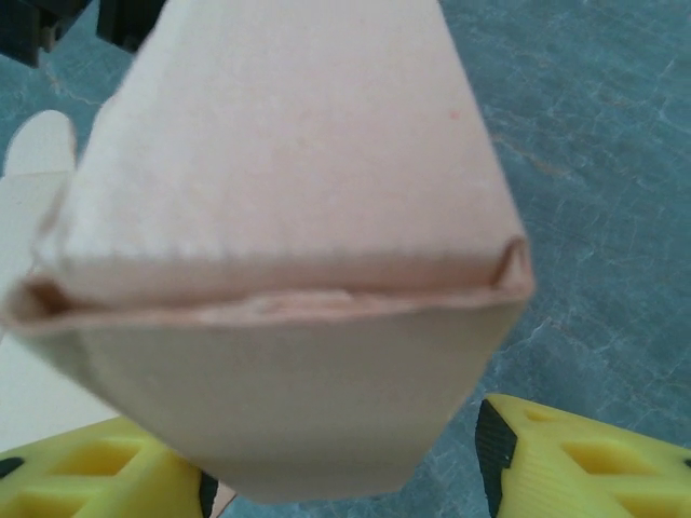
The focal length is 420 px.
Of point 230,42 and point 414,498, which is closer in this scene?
point 230,42

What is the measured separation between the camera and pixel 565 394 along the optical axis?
24.4cm

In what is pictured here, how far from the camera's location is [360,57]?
0.061 meters

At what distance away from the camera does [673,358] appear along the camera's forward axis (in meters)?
0.246

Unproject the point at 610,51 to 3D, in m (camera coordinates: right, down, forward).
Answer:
(0.221, -0.173, 0.354)

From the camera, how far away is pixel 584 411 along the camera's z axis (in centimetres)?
23.9

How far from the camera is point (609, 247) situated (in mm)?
279

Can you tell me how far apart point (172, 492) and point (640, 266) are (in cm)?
30.0

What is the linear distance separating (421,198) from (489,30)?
0.402 m

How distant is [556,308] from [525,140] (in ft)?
0.443

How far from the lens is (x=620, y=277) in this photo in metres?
0.270

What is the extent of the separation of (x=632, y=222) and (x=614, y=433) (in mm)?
265

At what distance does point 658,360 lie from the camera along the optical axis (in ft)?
0.807

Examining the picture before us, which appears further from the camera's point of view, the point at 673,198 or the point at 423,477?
the point at 673,198

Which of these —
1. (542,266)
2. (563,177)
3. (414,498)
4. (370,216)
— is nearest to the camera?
(370,216)

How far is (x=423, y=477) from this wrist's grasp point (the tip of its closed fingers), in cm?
17.1

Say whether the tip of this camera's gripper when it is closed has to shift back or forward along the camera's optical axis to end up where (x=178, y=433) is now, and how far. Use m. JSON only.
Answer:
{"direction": "back", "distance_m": 0.036}

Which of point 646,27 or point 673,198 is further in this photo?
point 646,27

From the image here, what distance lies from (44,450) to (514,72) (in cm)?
39.2

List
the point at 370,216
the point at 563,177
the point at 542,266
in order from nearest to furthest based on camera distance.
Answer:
the point at 370,216 → the point at 542,266 → the point at 563,177

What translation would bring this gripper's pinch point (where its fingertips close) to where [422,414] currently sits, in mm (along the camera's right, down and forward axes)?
(10, -12, -32)

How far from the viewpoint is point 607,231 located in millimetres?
285

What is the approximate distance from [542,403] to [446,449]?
6.2cm

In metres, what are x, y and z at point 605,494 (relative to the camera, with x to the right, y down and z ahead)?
(0.034, 0.032, 0.056)

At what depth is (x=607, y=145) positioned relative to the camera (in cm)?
31.4

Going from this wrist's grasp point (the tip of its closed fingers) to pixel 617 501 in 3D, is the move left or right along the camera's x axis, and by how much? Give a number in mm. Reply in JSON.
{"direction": "right", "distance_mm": 35}

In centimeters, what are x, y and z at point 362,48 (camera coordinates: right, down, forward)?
(0.2, -3.1, 6.2)
